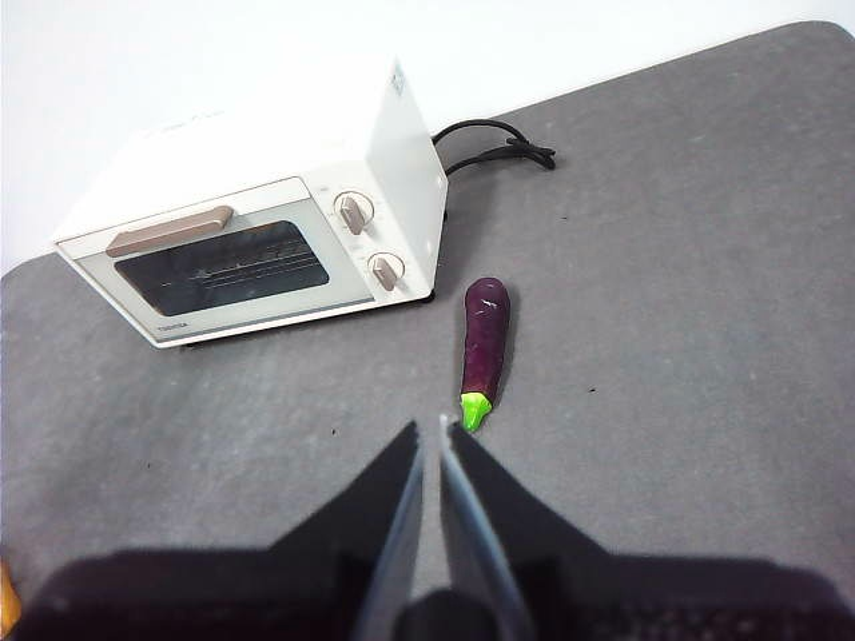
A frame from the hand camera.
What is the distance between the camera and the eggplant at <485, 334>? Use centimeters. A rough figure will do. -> 55 centimeters.
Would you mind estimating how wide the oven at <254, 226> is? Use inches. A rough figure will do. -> 10 inches.
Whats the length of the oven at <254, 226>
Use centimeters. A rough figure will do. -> 41 centimeters.
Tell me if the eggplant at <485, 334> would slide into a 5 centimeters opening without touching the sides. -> Yes.
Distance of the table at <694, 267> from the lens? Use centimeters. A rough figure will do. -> 57 centimeters.
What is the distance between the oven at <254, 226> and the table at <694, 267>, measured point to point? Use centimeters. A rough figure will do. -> 42 centimeters.
